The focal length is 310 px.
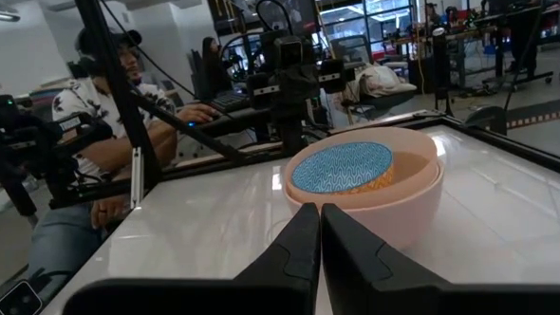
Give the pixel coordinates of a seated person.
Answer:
[124,148]

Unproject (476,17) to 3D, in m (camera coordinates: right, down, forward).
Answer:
(2.282, -1.622, 3.512)

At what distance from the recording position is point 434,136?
2.217ft

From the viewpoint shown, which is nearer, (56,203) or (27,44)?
(56,203)

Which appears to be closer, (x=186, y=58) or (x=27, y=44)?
(x=27, y=44)

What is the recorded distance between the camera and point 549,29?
3508 mm

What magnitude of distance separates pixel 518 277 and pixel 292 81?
41.5cm

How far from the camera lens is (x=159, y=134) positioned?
81.7cm

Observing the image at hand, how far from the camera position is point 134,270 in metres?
0.434

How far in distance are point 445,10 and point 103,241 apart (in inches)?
173.72

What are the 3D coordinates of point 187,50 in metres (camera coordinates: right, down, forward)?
(-1.340, -1.545, 4.515)

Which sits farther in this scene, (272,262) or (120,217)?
(120,217)

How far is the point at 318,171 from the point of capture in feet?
1.183

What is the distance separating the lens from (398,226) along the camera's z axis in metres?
0.288

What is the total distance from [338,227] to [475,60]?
4.447m

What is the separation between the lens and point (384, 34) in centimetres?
406.3

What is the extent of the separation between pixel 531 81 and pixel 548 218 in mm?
4437

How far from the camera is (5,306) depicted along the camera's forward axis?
0.371 meters
